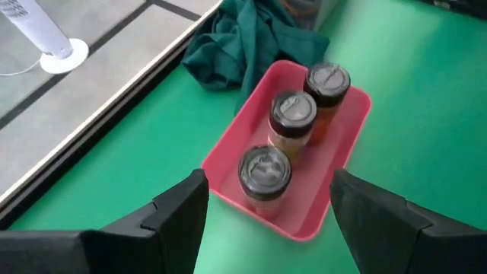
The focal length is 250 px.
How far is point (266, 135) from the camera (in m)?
0.334
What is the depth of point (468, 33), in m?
0.415
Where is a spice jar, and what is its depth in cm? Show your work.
Position in the image: (293, 106)
Edges: (269, 118), (310, 131)
Apparent size = √((310 - 269)² + (131 - 118)²) = 43 px
Real size ≈ 4.1 cm
Depth = focal length · real size / apparent size = 250 · 4.1 / 43 = 23.8 cm
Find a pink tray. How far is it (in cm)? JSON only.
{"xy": [298, 221], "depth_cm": 28.3}
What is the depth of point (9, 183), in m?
1.263
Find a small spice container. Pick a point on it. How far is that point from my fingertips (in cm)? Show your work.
Where the fingertips would meet: pixel (268, 182), depth ≈ 11.0 cm
Small spice container: pixel (264, 166), depth ≈ 20.3 cm
Forward = object depth - fingertip depth = 20.3 - 11.0 = 9.3 cm
Right of the fingertips ≈ 0.5 cm
Down from the fingertips ≈ 0.3 cm
Total distance = √(forward² + right² + down²) = √(9.3² + 0.5² + 0.3²) = 9.3 cm
